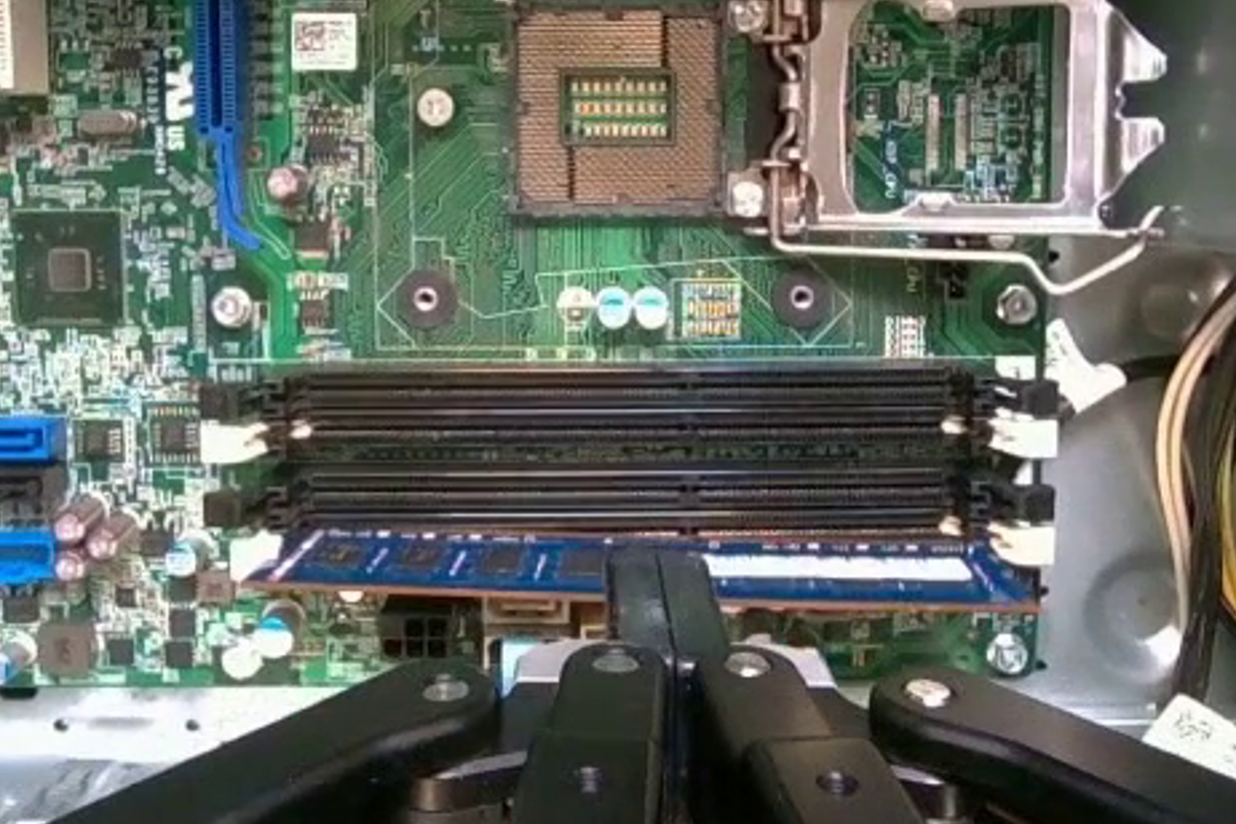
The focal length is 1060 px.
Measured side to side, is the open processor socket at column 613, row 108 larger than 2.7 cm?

yes

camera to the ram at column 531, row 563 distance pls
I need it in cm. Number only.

19.2

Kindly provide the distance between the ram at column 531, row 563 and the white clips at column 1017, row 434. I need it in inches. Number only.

3.7

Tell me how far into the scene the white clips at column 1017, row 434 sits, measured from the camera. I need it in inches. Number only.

7.8

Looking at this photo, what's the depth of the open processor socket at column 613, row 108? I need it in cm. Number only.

21.0

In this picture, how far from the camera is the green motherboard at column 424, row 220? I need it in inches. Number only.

8.4

